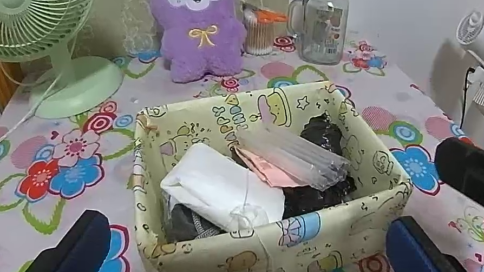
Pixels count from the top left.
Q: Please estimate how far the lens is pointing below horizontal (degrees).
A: 40°
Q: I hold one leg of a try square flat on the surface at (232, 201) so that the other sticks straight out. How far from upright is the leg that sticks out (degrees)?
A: 15°
